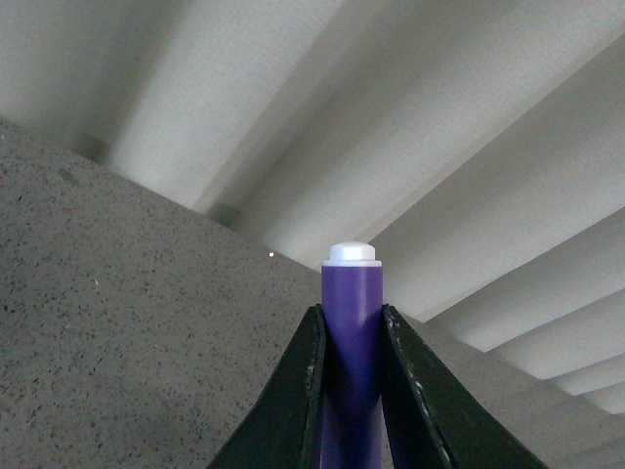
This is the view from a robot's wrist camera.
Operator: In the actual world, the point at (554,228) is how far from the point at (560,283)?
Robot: Roughly 128 millimeters
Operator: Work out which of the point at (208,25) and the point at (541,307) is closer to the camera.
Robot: The point at (208,25)
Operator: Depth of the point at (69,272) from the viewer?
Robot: Roughly 234 millimeters
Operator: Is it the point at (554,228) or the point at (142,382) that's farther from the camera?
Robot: The point at (554,228)
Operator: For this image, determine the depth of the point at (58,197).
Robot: Roughly 259 millimeters
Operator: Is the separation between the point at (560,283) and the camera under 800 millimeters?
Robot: Yes
